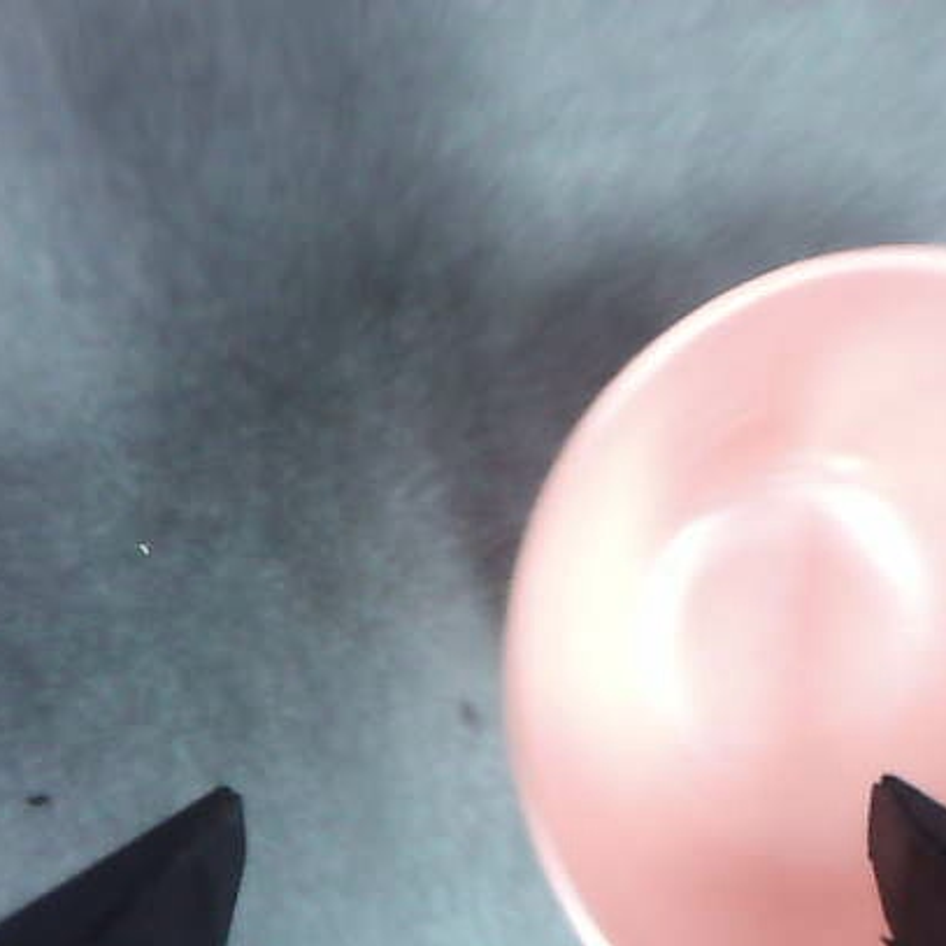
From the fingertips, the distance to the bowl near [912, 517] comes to 103 millimeters.
